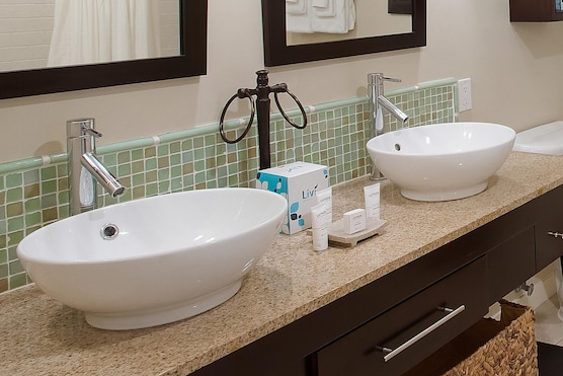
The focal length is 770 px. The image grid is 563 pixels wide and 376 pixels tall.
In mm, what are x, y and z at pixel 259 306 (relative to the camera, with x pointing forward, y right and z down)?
(1316, -37, 202)

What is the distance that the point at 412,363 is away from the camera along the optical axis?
1626 millimetres

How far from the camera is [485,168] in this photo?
1.90 metres

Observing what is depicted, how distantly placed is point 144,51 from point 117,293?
0.66 metres

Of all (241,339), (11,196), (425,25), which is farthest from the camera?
(425,25)

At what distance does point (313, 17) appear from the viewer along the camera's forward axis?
2.02 metres

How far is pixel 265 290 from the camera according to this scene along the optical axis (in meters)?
1.39

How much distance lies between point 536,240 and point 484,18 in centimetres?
100

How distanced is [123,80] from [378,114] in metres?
0.83

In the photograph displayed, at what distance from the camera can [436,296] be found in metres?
1.67

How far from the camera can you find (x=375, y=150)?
192 cm

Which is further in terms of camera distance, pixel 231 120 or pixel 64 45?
pixel 231 120

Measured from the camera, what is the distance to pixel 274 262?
1.53 meters

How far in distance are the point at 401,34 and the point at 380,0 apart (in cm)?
14

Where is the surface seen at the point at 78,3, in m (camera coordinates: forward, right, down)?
(1.49, -0.39, -0.36)

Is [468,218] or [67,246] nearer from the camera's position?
[67,246]

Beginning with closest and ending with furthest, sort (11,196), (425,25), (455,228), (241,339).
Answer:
(241,339) < (11,196) < (455,228) < (425,25)

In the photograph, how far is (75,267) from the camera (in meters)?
1.10

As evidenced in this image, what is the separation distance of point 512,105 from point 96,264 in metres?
2.20

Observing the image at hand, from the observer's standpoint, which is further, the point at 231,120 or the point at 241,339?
the point at 231,120

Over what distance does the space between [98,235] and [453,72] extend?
61.7 inches

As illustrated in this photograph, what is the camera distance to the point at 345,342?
4.70 ft

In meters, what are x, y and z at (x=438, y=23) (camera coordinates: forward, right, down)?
(2.50, 0.51, -0.54)
